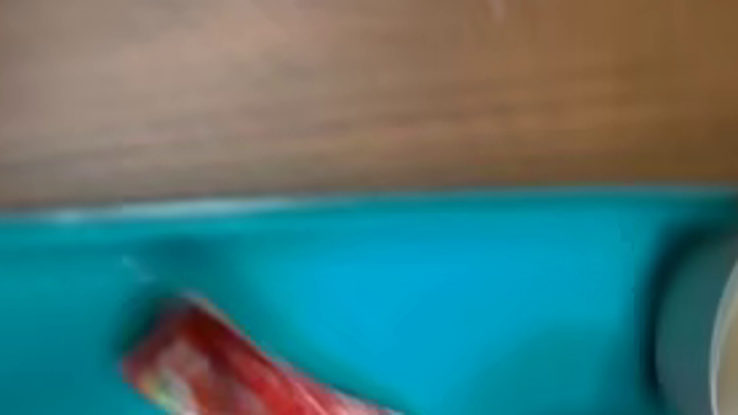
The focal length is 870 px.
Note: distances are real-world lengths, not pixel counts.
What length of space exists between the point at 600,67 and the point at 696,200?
71 mm

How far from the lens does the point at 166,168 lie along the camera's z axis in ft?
0.877

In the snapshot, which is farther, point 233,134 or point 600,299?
point 600,299

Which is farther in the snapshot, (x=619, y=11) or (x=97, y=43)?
(x=619, y=11)

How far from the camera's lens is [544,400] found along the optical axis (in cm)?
32.5

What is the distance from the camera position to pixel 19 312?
25.3 centimetres

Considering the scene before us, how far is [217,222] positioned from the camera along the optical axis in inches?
10.62

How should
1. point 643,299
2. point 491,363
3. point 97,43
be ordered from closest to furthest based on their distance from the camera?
1. point 97,43
2. point 491,363
3. point 643,299

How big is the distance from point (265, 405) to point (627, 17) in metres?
0.197

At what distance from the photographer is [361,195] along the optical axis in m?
0.291

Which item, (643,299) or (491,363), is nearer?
(491,363)

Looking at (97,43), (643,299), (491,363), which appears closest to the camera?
(97,43)

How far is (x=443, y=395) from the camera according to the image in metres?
0.308

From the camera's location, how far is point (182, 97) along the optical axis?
0.268m

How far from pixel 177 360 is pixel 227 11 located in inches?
4.19

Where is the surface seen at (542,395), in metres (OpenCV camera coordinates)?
(0.067, 0.073, 0.325)

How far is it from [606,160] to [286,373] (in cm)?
14.7

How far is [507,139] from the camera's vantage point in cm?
31.2

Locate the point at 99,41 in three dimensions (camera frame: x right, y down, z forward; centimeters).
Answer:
(-7.5, -4.6, 25.8)

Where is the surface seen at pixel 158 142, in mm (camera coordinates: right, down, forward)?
(-61, -19, 266)

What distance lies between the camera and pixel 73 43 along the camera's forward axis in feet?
0.838

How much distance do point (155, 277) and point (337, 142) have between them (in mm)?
71

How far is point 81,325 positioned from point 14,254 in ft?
0.091
